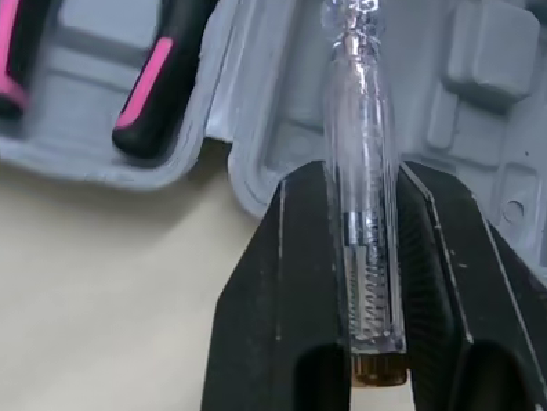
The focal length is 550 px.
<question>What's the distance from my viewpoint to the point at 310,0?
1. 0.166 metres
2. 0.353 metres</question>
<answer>1.</answer>
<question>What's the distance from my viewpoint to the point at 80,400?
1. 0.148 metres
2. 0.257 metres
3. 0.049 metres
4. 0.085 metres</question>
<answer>1.</answer>
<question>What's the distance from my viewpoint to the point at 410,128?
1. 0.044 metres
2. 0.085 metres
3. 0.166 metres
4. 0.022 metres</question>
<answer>3.</answer>
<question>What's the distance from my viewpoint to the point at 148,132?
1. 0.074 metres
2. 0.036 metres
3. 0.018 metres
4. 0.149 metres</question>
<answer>4.</answer>
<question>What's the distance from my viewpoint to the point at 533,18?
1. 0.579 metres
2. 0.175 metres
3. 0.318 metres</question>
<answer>2.</answer>
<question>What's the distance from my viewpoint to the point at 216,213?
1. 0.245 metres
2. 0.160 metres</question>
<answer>2.</answer>
